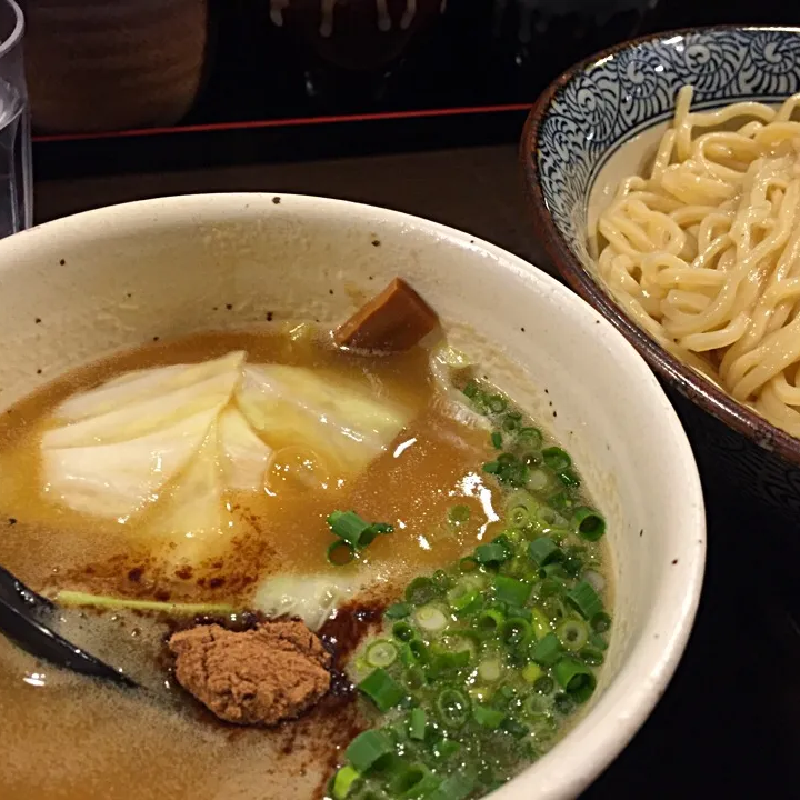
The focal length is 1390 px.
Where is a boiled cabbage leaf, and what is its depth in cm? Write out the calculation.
Location: (205, 438)
Endpoints: (41, 468), (411, 408)
Apparent size = √((411 - 41)² + (468 - 408)²) = 375 px
Actual size ≈ 7.5 cm
Distance = focal length · actual size / apparent size = 1390 · 7.5 / 375 = 27.8 cm
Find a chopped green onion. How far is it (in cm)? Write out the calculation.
Location: (356, 529)
Endpoints: (327, 521), (391, 532)
Apparent size = √((391 - 327)² + (532 - 521)²) = 65 px
Actual size ≈ 1.3 cm
Distance = focal length · actual size / apparent size = 1390 · 1.3 / 65 = 27.8 cm
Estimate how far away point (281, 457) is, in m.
0.28
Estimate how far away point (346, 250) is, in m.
0.29
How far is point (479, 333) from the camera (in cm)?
29.3
